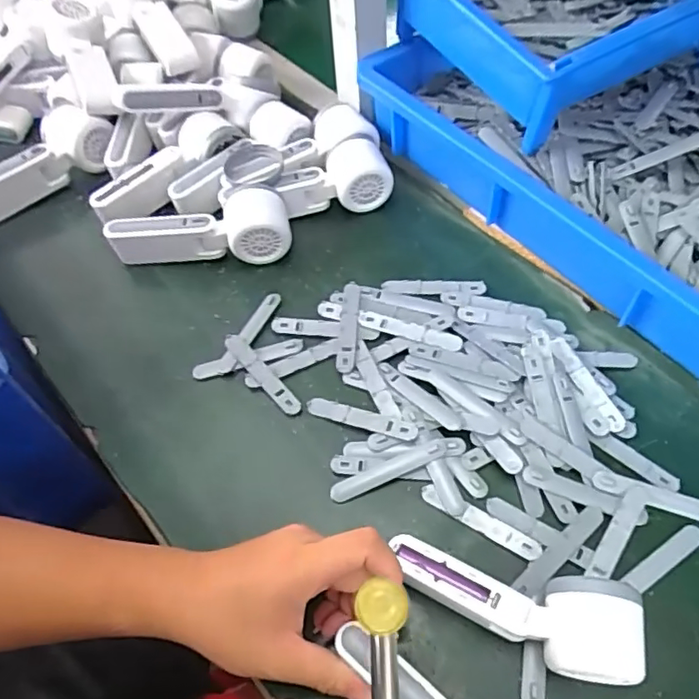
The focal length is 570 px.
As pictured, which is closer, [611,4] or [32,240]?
[611,4]

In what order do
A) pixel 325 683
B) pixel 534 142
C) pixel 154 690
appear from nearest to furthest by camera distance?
1. pixel 325 683
2. pixel 154 690
3. pixel 534 142

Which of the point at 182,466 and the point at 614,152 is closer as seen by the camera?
the point at 182,466

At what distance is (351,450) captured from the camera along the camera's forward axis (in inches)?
17.94

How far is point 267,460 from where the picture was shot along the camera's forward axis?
0.458 meters

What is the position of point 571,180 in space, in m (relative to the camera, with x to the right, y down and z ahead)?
(0.202, -0.151, 0.516)

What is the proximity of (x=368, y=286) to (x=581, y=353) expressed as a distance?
203 millimetres

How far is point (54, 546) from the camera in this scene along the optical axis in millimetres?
347

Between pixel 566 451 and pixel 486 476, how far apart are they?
0.211ft

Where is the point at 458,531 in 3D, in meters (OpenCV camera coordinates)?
(0.082, 0.137, 0.414)

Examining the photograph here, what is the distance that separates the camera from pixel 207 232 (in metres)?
0.548

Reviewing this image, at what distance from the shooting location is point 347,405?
1.542 feet

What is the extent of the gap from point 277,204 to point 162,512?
29.5 centimetres

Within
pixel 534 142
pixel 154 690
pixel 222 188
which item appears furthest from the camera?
pixel 222 188

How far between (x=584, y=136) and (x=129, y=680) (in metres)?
0.620

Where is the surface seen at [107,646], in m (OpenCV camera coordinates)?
(-0.197, 0.245, 0.467)

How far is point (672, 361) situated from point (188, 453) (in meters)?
0.409

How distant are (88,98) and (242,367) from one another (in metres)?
0.354

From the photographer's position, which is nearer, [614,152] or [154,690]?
[154,690]

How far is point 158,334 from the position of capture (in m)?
0.531

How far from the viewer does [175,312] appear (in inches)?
21.52

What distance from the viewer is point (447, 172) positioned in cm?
62.3

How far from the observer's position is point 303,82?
0.742 meters
